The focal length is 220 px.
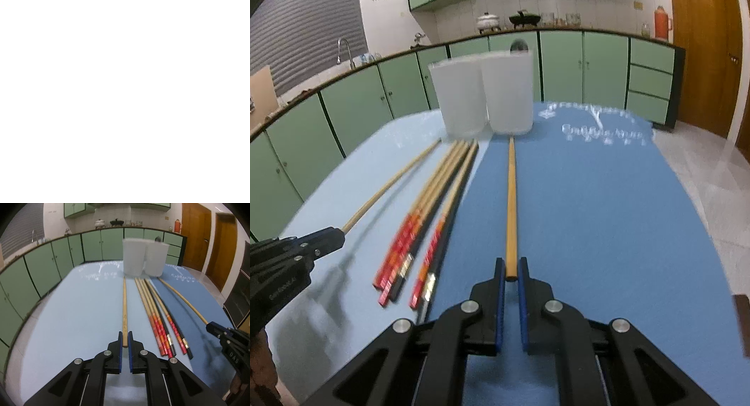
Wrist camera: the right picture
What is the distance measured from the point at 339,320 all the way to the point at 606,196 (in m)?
0.268

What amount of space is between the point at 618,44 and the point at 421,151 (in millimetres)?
1716

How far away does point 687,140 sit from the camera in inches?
50.25

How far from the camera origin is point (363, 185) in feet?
0.897

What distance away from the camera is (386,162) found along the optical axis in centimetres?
31.2

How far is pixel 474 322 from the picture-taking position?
71mm

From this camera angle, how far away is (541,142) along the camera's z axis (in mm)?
285

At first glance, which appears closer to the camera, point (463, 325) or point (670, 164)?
point (463, 325)

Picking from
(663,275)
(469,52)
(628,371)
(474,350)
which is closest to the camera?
(628,371)

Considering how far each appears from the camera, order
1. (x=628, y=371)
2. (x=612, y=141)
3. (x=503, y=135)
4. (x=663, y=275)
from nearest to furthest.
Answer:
(x=628, y=371) < (x=663, y=275) < (x=612, y=141) < (x=503, y=135)

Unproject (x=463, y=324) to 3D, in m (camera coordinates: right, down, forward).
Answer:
(-0.013, 0.042, 0.067)

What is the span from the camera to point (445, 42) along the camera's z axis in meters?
1.703

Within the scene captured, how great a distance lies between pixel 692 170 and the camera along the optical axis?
98.3 centimetres

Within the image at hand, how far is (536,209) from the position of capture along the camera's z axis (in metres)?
0.191

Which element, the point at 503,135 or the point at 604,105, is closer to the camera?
the point at 503,135

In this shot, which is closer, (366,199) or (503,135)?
(366,199)

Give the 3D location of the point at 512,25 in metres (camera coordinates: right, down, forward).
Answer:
(0.099, -1.828, 1.681)

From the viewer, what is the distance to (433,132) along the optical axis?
368mm

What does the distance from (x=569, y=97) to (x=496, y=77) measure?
1687mm

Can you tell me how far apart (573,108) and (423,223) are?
347 mm

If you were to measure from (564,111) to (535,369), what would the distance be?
397mm

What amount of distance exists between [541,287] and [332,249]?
0.176 metres

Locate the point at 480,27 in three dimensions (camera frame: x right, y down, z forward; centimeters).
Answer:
(-22.5, -177.6, 165.4)
